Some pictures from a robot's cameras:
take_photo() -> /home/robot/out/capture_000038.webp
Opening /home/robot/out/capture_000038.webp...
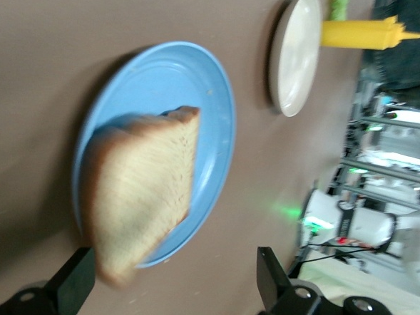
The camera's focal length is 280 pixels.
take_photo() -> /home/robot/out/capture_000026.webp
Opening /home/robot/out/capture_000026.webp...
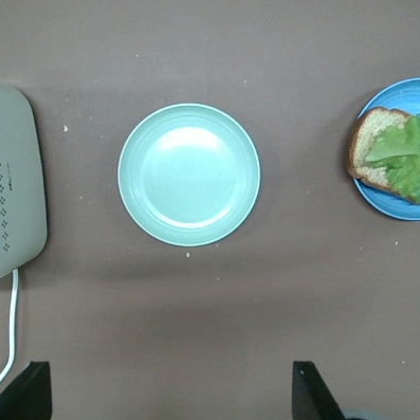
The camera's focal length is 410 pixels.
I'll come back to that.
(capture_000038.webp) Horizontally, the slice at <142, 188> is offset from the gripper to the left.
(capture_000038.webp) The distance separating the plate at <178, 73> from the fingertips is 154 mm.
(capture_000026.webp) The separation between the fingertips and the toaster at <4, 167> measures 379 mm.
